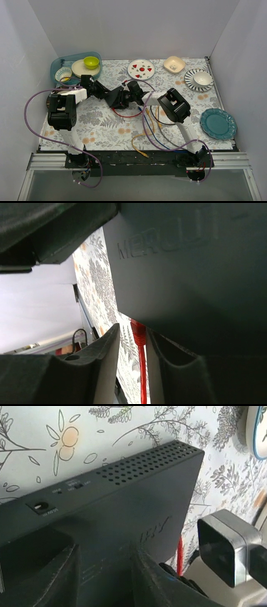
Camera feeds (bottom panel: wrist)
- Find the depth of the switch near (120, 498). Measure in inches. Digits only.
= 6.2
- What side-to-side motion aligns the claw with the switch near (120, 498)? Measure in inches. Digits only. Count right as positive.
= 0.3
